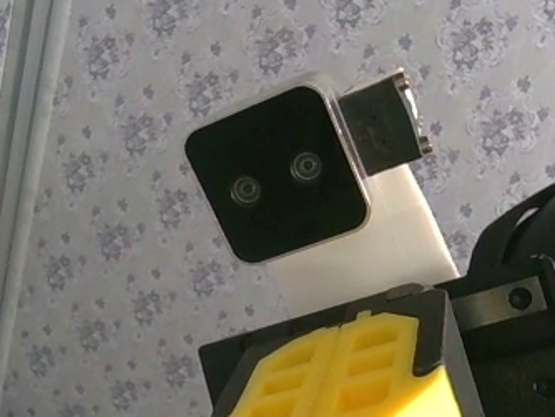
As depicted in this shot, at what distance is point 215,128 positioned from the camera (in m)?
0.173

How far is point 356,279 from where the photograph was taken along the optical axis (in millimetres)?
191

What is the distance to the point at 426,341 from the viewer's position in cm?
12.7

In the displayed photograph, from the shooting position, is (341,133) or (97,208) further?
(97,208)

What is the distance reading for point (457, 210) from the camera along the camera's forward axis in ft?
2.141

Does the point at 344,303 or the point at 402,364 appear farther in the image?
the point at 344,303

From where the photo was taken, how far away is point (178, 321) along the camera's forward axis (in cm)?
75.9

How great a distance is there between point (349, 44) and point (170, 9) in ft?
0.601

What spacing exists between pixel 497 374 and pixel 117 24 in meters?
0.609

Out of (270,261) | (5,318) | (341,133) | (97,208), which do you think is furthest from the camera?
(5,318)

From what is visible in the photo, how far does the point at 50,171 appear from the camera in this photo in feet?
2.444

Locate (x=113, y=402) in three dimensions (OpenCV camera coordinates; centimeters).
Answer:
(-20.8, 24.7, 81.1)

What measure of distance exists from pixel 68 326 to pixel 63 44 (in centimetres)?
33.3

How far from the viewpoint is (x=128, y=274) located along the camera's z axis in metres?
0.757

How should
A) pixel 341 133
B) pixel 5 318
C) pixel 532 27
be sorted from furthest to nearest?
pixel 5 318 → pixel 532 27 → pixel 341 133

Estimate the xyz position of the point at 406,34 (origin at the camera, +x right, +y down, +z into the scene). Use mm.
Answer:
(120, -161, 623)

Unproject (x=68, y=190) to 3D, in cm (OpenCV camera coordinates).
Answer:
(-23.7, -2.0, 74.5)

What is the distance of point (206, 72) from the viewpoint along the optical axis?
0.675 meters

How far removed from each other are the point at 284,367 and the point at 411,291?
37mm

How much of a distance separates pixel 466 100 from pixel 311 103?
49.3 centimetres

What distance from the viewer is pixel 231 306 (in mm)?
739

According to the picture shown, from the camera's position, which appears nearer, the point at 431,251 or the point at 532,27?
the point at 431,251

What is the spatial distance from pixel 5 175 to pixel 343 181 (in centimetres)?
64.2
